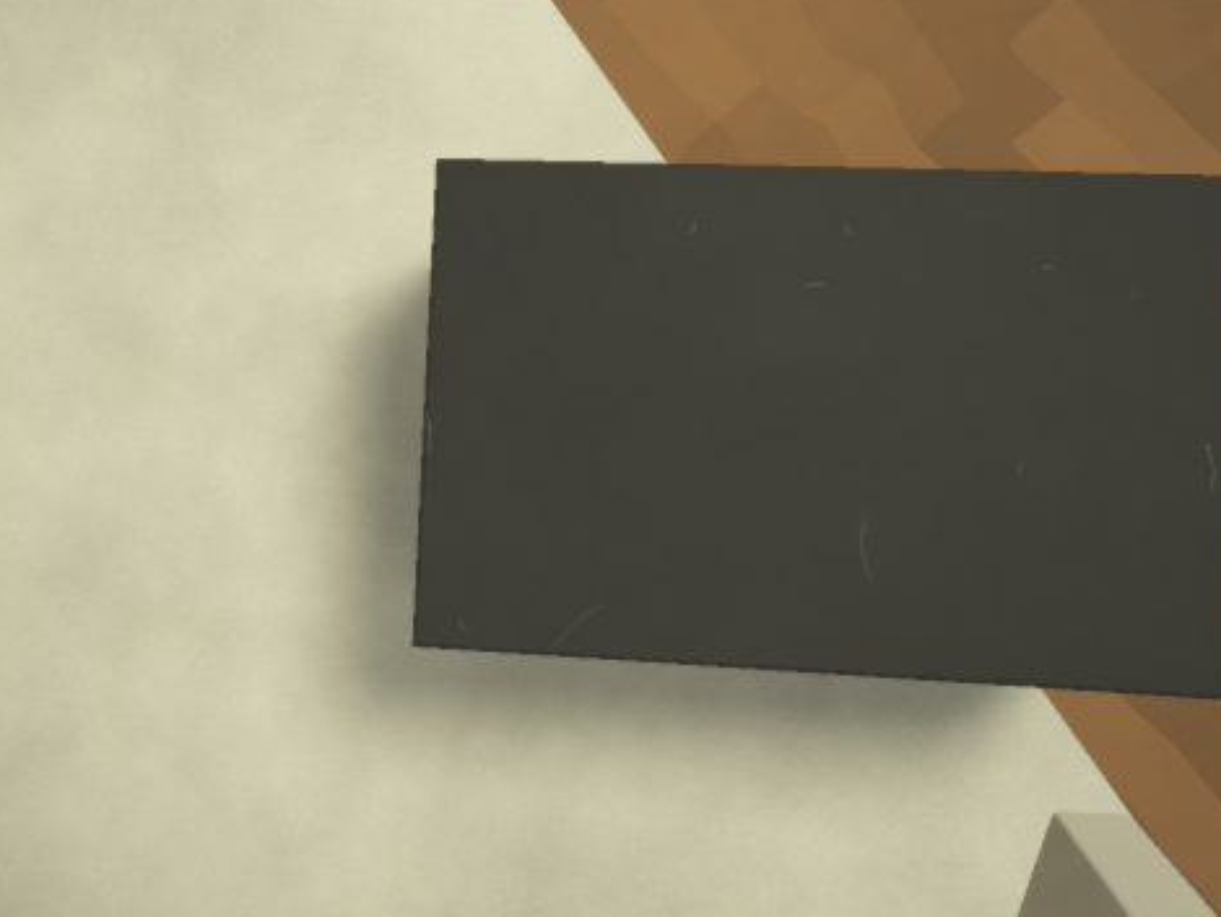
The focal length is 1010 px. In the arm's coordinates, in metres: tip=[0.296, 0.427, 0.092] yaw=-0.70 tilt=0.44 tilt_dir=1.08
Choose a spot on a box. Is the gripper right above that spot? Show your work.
Box: pixel (837, 419)
Where the gripper would land: (521, 662)
Offset right in the picture ~ 0.047 m
Offset up in the picture ~ 0.048 m
Picture right, in the arm's axes = (cos(yaw), sin(yaw)) = (cos(-0.70), sin(-0.70)) = (0.765, -0.644)
Picture up, in the arm's axes = (-sin(yaw), cos(yaw)) = (0.644, 0.765)
Move = offset right * picture right + offset up * picture up = 0.047 * (0.765, -0.644) + 0.048 * (0.644, 0.765) = (0.067, 0.006) m
Target = tip + move = (0.296, 0.427) + (0.067, 0.006) = (0.363, 0.433) m
Length of the move = sqrt(0.067**2 + 0.006**2) = 0.067 m
Lined up (within 0.02 m)? 0.067 >= 0.02, so no
